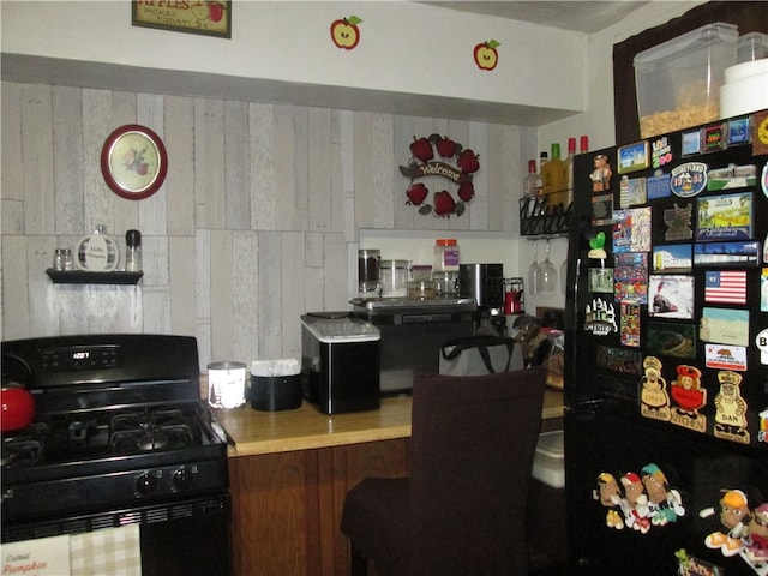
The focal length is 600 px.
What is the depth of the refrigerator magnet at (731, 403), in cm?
127.4
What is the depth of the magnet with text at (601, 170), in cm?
159.0
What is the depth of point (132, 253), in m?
2.146
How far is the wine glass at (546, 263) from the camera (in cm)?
271.5
